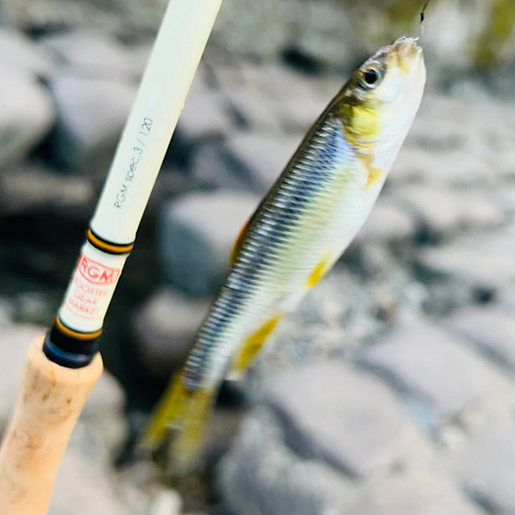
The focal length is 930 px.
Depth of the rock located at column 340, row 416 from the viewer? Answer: 1.698 metres
